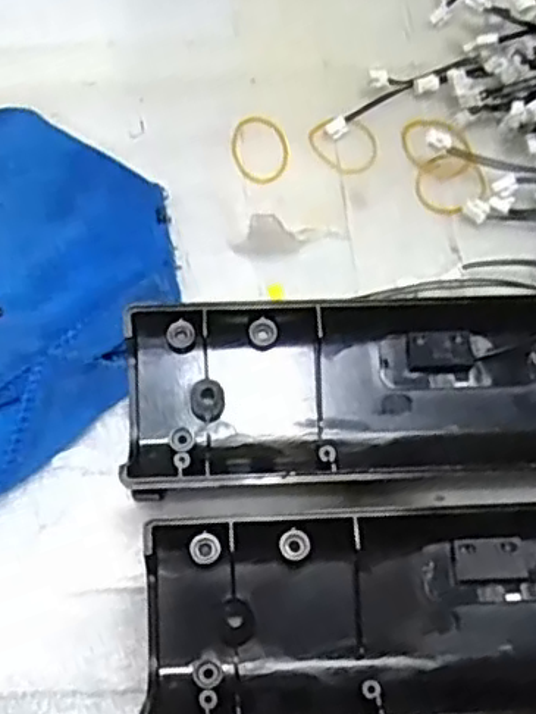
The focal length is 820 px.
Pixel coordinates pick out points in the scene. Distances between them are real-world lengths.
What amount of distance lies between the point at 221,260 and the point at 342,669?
16.4 centimetres

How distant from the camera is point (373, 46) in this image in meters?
0.392

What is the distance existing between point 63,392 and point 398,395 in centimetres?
12.4

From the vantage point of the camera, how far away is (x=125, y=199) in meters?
0.335

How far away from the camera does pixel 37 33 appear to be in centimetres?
38.5

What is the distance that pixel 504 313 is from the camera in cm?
31.0

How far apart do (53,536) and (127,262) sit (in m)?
0.110

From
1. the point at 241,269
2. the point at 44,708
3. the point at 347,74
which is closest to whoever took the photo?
the point at 44,708

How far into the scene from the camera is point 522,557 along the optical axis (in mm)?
281

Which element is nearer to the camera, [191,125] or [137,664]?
[137,664]

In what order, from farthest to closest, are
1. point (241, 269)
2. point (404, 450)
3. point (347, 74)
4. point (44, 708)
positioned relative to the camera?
point (347, 74) → point (241, 269) → point (404, 450) → point (44, 708)

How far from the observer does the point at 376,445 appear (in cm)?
30.2

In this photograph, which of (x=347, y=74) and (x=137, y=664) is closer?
(x=137, y=664)

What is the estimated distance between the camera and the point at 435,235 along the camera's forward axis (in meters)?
0.347

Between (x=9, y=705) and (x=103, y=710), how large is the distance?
0.031 meters

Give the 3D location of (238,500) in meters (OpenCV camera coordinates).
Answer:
(-0.011, 0.051, 0.292)

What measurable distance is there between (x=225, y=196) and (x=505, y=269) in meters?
0.119

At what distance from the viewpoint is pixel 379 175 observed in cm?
35.9

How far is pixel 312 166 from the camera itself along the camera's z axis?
0.359 meters

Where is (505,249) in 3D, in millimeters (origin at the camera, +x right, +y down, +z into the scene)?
(97, -44, 339)

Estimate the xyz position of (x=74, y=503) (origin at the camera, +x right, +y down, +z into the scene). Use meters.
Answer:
(-0.069, 0.052, 0.288)

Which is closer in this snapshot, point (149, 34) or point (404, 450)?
point (404, 450)

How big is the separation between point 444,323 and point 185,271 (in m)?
0.104
